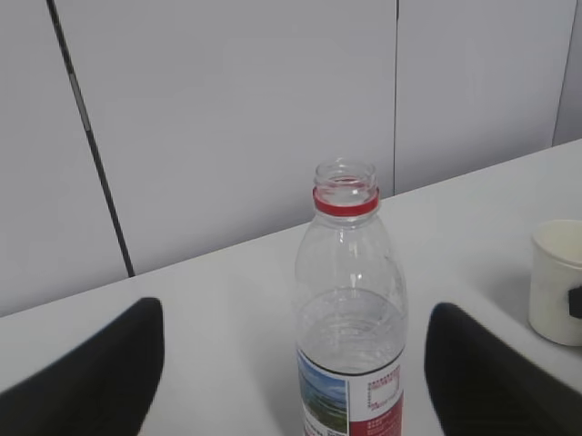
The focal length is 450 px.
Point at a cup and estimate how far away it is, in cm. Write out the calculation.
Location: (556, 272)
Endpoints: (555, 221), (555, 341)
Size in the image = 341 - 221 = 120 px
Real size: about 10.2 cm
Depth = focal length * real size / size in the image = 450 * 10.2 / 120 = 38.2 cm
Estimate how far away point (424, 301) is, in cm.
44.3
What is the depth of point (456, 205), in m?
0.61
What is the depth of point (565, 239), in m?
0.38
